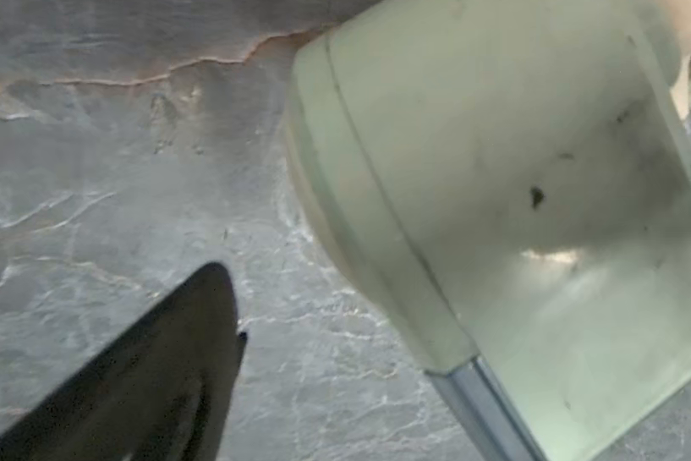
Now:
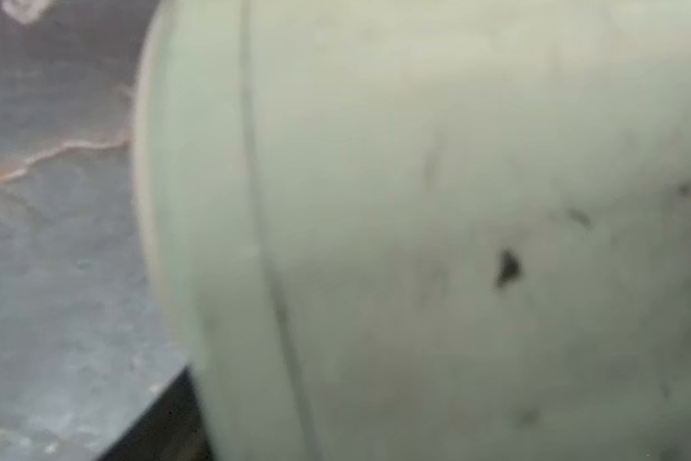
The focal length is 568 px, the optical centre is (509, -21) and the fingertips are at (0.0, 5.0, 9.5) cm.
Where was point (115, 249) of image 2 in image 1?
[227, 142]
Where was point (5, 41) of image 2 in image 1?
out of view
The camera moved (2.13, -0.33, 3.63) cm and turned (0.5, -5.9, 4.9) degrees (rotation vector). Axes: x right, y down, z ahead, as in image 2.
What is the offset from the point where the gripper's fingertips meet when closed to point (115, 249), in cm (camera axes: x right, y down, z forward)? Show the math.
Match in image 1: (227, 142)
Lens distortion: small
Corrected for the turn = (227, 142) rotated by (-0.5, 5.9, -4.9) degrees = (310, 160)
Disparity in x = 310 - 115 = 195 px
Pixels from centre = 310 - 509 = -199 px
Depth = (focal length * move right - pixels from centre * move ahead) / disparity = (568 * 2.13 - (-199) * 3.63) / 195 = (1209.84 - (-722.37)) / 195 = 1932.21 / 195 = 9.9 cm
Right of the camera: about -6.9 cm
Down from the camera: about 4.4 cm
Offset = (right, down, depth) - fingertips = (-6.9, 4.4, 9.9) - (0.0, 5.0, 9.5) = (-6.9, -0.6, 0.4) cm
If I closed now, would that point be between the fingertips? no
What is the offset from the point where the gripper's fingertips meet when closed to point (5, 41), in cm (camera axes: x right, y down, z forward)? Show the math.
Match in image 1: out of view, so can't triangulate
Depth by eye: about 9.0 cm
Right of the camera = (x - centre x) * depth / focal length = (5 - 509) * 9.0 / 568 = -8.0 cm
Down from the camera = (y - centre y) * depth / focal length = (41 - (-21)) * 9.0 / 568 = 1.0 cm
Offset = (right, down, depth) - fingertips = (-8.0, 1.0, 9.0) - (0.0, 5.0, 9.5) = (-8.0, -4.0, -0.5) cm
If I closed now, would that point be between the fingertips? no
